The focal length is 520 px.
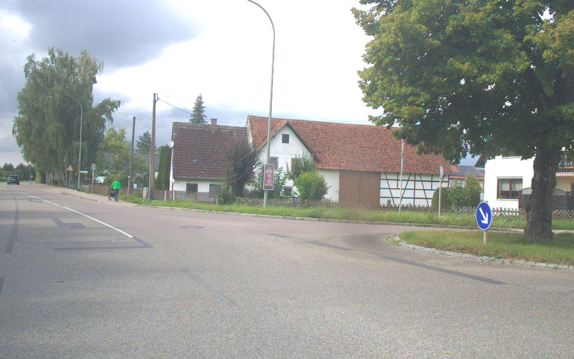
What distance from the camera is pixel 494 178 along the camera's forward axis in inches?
1508

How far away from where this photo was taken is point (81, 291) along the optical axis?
708cm

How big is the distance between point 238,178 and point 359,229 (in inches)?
661

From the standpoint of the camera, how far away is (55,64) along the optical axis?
7538 centimetres

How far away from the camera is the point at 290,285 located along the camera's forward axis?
766cm

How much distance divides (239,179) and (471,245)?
23.4 metres

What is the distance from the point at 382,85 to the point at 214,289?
270 inches

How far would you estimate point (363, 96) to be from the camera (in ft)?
47.6

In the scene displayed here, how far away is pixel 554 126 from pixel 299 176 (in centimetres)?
2632

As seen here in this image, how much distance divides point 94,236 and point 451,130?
392 inches

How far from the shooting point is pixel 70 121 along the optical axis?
248 ft

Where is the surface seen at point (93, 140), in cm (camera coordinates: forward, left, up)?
(7757, 2833, 545)

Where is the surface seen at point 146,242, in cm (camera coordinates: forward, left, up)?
(1320, 352, -149)

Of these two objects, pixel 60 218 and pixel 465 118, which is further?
pixel 60 218

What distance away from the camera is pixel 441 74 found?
1180 centimetres

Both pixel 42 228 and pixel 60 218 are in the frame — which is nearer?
pixel 42 228

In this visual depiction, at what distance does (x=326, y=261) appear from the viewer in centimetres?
1022

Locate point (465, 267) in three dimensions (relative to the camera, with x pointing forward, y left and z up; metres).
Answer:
(9.73, -3.33, -1.56)

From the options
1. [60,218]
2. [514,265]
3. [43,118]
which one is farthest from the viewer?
[43,118]

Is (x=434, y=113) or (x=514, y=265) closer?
(x=514, y=265)

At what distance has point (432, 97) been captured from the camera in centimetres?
1437

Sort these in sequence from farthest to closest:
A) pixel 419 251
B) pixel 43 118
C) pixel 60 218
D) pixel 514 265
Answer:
pixel 43 118, pixel 60 218, pixel 419 251, pixel 514 265

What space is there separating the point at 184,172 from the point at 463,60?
38.4 m
